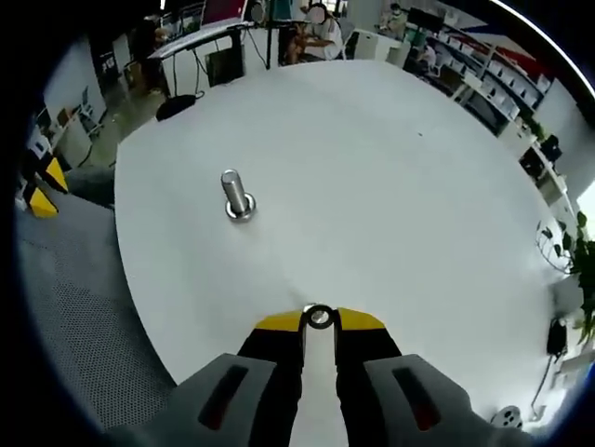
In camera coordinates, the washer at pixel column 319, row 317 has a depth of 13 cm.
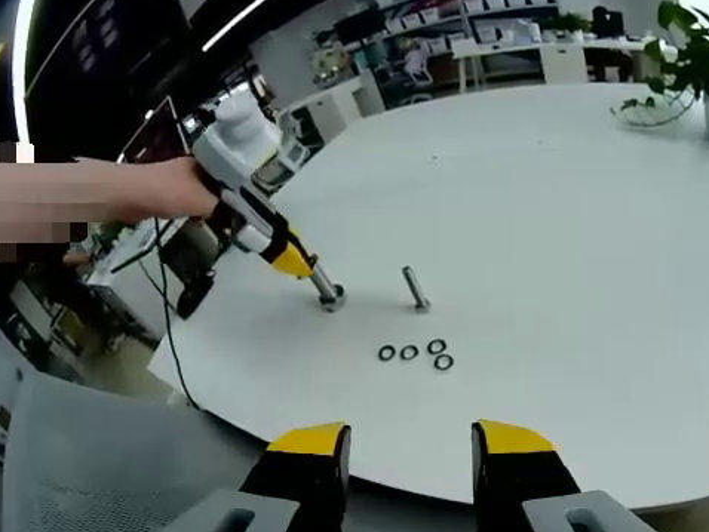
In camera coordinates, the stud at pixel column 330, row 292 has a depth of 39 cm.
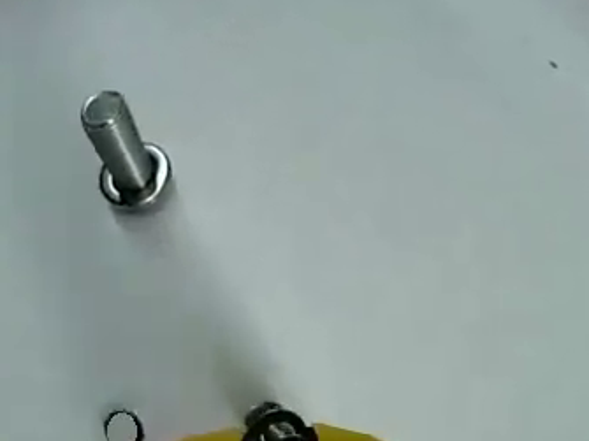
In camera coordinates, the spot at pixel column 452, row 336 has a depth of 17 cm.
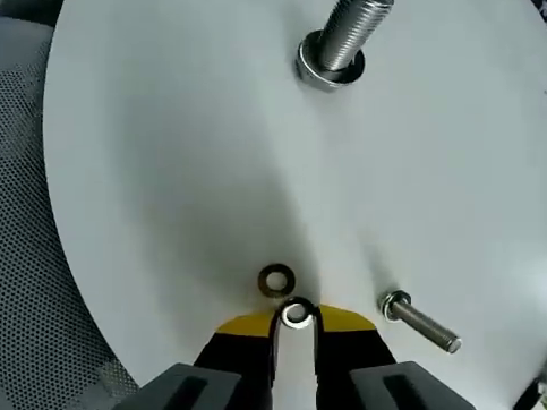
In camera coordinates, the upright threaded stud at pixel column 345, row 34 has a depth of 8 cm.
